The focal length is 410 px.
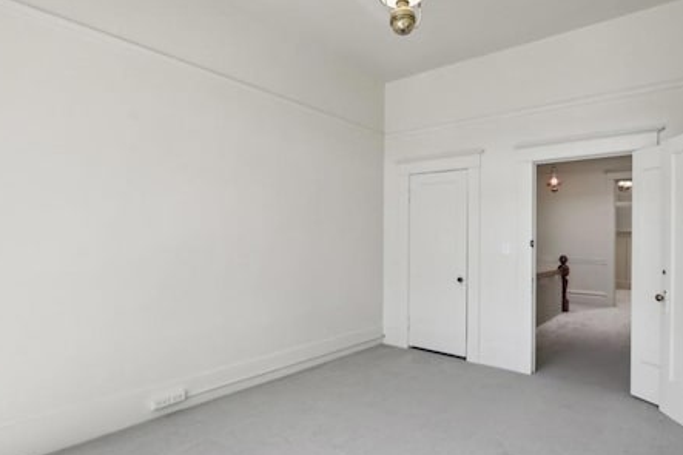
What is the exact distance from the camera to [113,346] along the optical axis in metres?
3.02

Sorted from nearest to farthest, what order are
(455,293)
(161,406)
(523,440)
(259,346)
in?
(523,440) < (161,406) < (259,346) < (455,293)

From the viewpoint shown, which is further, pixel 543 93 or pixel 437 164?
pixel 437 164

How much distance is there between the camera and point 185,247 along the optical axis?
3448 millimetres

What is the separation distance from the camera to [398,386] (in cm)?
377

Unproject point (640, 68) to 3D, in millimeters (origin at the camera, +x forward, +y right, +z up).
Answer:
(3566, 2683, 1415)

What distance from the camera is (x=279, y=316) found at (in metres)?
4.10

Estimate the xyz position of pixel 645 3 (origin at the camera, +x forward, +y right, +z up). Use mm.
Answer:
(3455, 2620, 1916)

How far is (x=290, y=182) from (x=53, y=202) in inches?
78.5

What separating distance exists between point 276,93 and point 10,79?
2.04 m

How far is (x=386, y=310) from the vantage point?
17.4 ft

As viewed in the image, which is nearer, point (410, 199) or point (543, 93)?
point (543, 93)

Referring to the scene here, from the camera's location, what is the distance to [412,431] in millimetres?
2876

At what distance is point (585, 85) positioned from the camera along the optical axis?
3884 mm

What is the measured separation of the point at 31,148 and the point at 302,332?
270 centimetres

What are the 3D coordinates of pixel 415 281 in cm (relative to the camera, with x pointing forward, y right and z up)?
(510, 94, -69)

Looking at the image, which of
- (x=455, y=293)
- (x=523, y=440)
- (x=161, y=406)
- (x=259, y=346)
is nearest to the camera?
(x=523, y=440)

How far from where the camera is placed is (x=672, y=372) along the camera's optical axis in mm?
2918

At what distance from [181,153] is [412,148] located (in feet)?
9.25

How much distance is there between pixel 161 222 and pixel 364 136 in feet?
8.93

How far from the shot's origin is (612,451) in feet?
8.14

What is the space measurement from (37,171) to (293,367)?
2686mm

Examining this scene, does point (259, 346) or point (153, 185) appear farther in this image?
point (259, 346)
